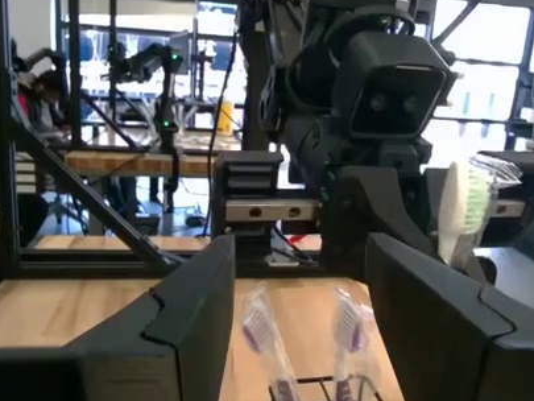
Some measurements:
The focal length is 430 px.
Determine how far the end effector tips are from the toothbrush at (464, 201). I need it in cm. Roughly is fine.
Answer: 8 cm
